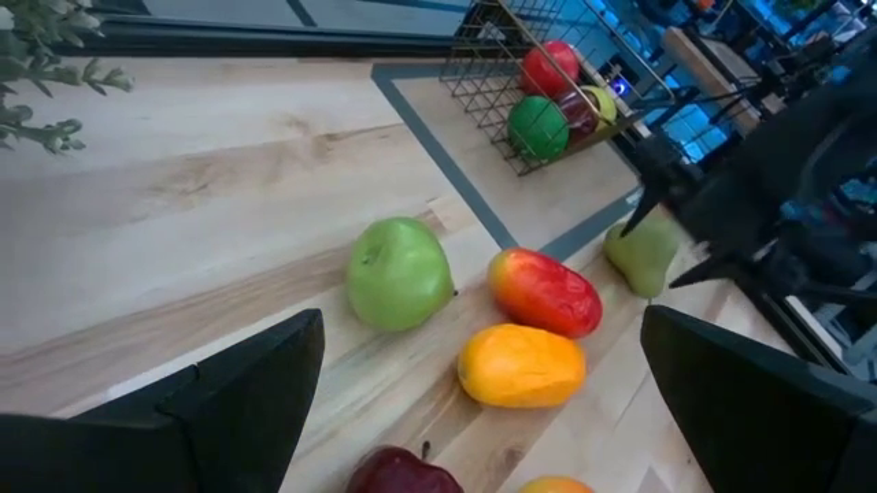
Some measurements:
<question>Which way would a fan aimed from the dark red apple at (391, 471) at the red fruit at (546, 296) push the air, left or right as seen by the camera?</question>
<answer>Right</answer>
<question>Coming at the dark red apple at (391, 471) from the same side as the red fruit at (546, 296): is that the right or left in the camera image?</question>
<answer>Right</answer>
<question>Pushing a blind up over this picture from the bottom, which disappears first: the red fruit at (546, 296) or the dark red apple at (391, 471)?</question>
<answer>The dark red apple</answer>
